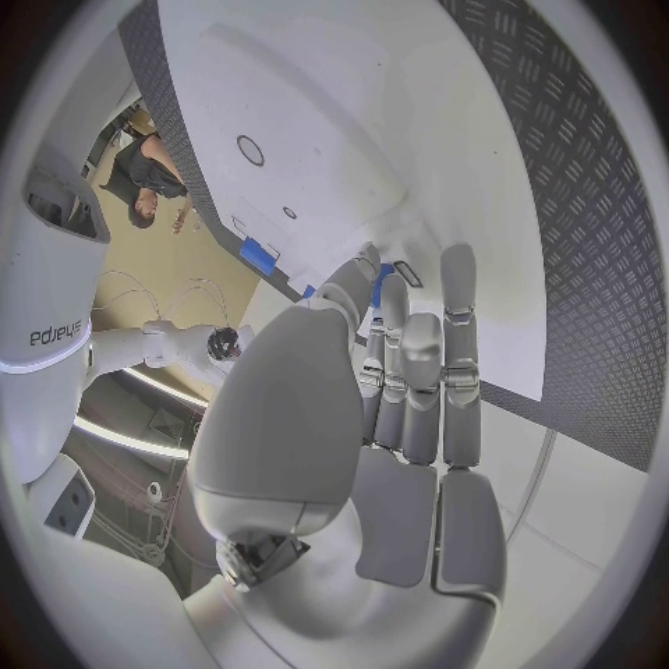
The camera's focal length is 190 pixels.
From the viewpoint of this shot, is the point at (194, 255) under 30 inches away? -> No.
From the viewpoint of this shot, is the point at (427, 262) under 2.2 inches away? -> No.
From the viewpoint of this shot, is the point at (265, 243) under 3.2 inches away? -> No.
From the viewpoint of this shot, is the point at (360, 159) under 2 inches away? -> No.
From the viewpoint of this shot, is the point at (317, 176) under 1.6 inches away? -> No.
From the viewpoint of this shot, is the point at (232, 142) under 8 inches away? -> Yes.
